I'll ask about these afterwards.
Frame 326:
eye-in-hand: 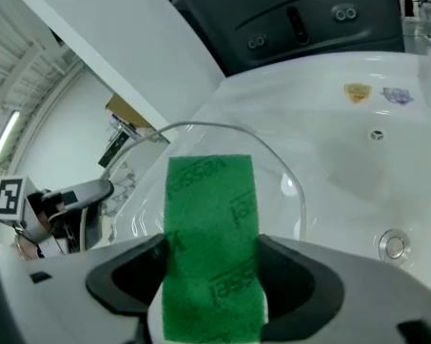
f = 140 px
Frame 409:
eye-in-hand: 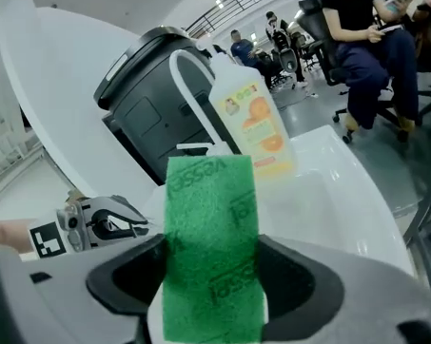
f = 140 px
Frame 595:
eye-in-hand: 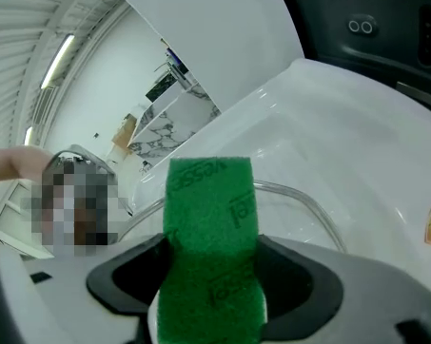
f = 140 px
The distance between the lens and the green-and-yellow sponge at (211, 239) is 8.4 cm.
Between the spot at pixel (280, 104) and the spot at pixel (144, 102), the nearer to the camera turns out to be the spot at pixel (280, 104).
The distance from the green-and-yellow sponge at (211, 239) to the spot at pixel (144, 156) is 70.1 cm.
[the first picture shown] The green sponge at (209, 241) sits 10.0 cm from the camera.
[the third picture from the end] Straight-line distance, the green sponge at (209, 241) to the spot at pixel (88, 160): 398.5 cm.
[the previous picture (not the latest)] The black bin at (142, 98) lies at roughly 50.7 cm from the camera.
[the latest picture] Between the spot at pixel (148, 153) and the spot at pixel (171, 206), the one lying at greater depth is the spot at pixel (148, 153).
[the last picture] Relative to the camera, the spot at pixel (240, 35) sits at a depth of 19.8 cm.
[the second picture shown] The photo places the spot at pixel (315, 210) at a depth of 21.9 cm.
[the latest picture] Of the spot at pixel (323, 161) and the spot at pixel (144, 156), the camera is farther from the spot at pixel (144, 156).
